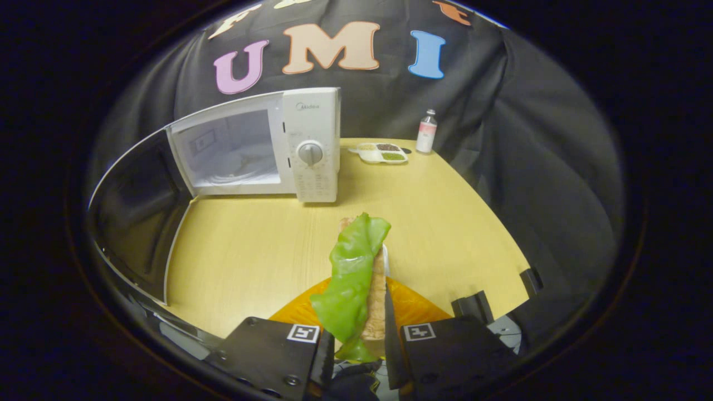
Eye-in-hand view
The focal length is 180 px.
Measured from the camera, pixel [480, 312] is 15.4cm away.
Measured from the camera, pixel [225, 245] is 27.0cm away.
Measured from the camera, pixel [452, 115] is 61.7cm away.
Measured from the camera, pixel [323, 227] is 33.1cm away.
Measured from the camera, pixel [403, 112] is 62.4cm away.
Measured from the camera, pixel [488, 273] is 24.5cm away.
